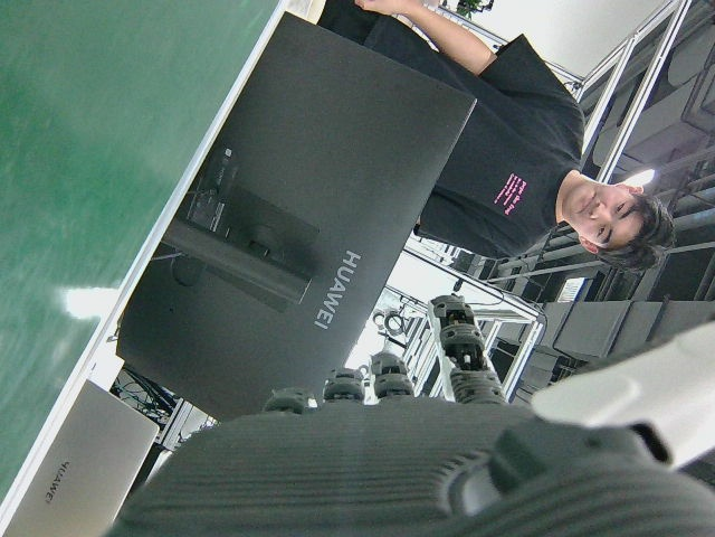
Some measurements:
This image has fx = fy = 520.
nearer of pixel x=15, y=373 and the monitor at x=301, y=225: Pixel x=15, y=373
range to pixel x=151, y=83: 7.9 inches
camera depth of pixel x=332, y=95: 23.2 inches
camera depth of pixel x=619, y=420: 2.9 inches
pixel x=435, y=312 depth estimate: 8.4 inches
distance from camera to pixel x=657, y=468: 2.6 inches
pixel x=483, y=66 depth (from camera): 52.0 inches
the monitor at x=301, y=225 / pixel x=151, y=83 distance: 16.7 inches
